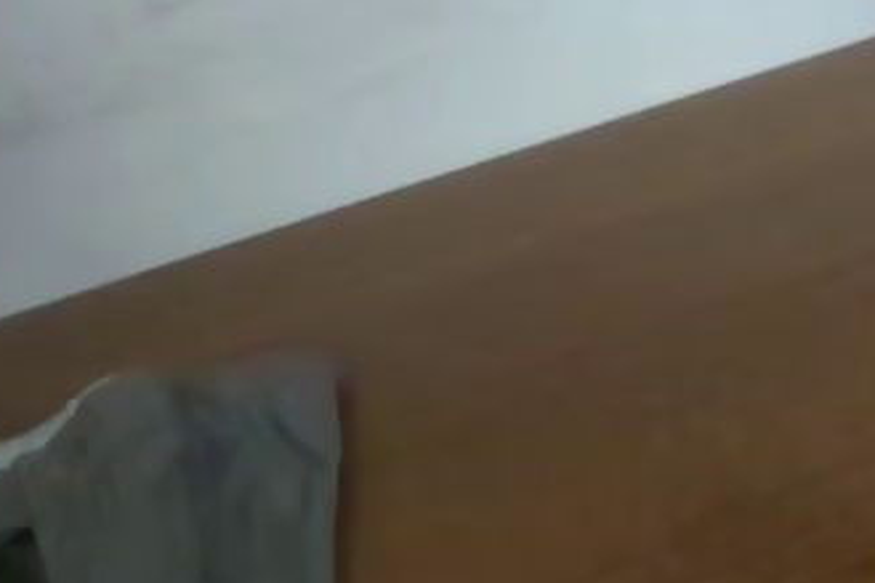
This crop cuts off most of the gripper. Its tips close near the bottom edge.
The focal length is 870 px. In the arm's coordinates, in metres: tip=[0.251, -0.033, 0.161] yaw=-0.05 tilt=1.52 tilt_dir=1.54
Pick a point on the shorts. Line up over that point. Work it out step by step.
Shorts: at (166, 555)
Spot straight below the gripper: below the image
Error right in the image ≈ -0.136 m
Error up in the image ≈ 0.137 m
Image right, in the arm's axes = (cos(yaw), sin(yaw)) = (cos(-0.05), sin(-0.05)) = (0.999, -0.050)
Image up, in the arm's axes = (-sin(yaw), cos(yaw)) = (0.050, 0.999)
Move = error right × image right + error up × image up = -0.136 × (0.999, -0.050) + 0.137 × (0.050, 0.999) = (-0.129, 0.144) m
New position = tip + move = (0.251, -0.033) + (-0.129, 0.144) = (0.122, 0.111) m
Distance to move = √((-0.129)² + 0.144²) = 0.193 m
Lined up to begin with (within 0.02 m)? 0.193 ≥ 0.02, so no
